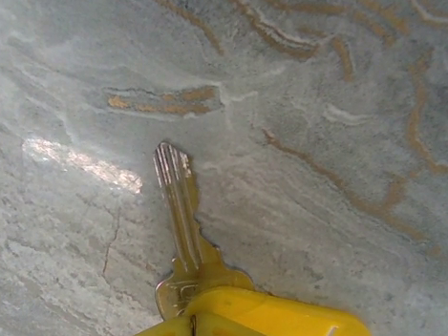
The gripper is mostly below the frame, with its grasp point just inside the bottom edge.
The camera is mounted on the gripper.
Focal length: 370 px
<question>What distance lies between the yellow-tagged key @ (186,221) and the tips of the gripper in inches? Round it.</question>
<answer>1 inch.</answer>
